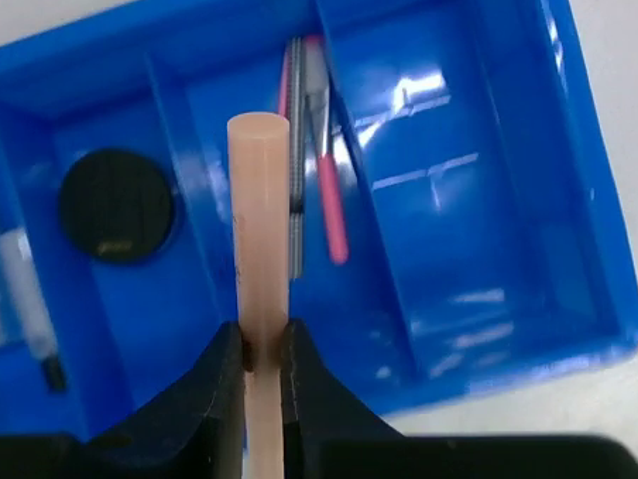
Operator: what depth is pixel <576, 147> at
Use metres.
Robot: 0.239
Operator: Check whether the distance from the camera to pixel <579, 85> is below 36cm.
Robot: yes
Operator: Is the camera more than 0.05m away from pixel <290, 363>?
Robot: yes
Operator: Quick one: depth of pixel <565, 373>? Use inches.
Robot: 9.3
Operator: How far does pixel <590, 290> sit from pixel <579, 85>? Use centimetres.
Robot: 8.9
